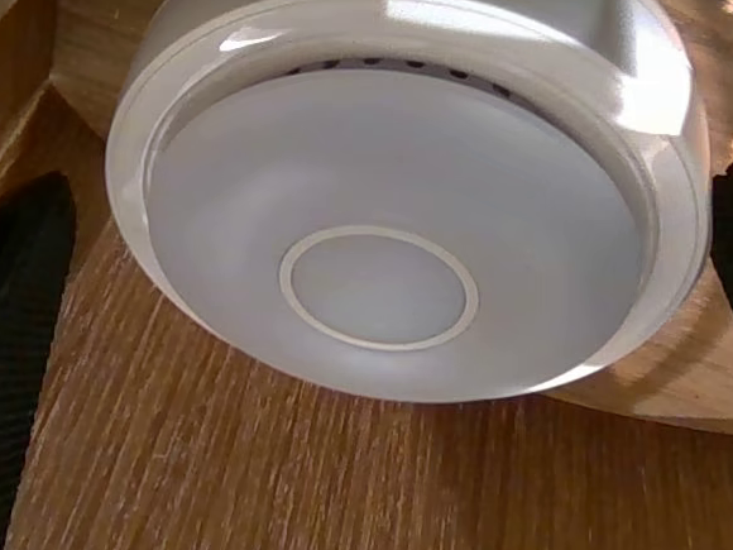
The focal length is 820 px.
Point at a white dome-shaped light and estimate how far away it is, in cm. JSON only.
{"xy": [407, 146], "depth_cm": 9.3}
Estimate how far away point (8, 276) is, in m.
0.091
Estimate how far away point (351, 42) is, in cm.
9.2
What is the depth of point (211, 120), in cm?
9.9
